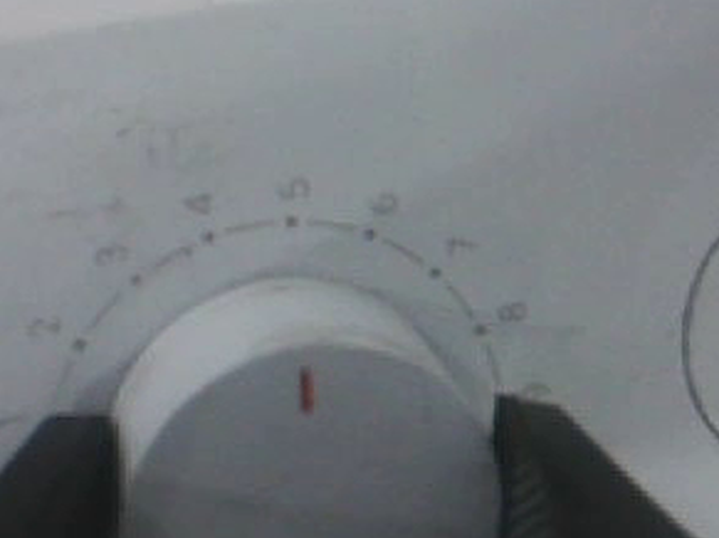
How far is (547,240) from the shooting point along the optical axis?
13.3cm

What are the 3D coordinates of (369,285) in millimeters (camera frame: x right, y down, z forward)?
(1, 2, 129)

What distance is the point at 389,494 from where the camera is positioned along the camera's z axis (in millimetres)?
115

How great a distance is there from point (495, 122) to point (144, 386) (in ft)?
0.147

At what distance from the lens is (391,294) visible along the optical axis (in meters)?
0.129

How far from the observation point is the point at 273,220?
12.5cm

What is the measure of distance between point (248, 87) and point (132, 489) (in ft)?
0.131

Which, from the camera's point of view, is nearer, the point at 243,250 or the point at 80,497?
the point at 80,497

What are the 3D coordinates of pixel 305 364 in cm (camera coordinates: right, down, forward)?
(-0.5, 0.8, 11.1)

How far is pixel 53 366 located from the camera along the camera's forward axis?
0.404 ft

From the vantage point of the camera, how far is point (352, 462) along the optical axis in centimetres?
11.3

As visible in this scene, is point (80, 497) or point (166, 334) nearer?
point (80, 497)

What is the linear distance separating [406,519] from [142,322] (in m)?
0.033

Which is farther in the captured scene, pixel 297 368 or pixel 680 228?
pixel 680 228

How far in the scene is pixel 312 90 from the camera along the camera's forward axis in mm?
122

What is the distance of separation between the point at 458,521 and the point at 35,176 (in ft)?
0.170

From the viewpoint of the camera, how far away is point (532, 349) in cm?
13.6

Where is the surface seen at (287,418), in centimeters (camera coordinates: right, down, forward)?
(-0.6, 1.3, 11.1)

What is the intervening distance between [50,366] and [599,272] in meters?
0.059

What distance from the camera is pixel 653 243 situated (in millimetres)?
136
